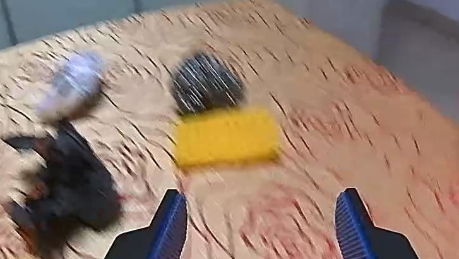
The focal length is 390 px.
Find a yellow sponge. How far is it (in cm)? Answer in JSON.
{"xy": [238, 133], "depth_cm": 29.0}
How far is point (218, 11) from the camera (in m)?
0.543
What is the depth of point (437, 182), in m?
0.262
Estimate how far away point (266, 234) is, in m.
0.232
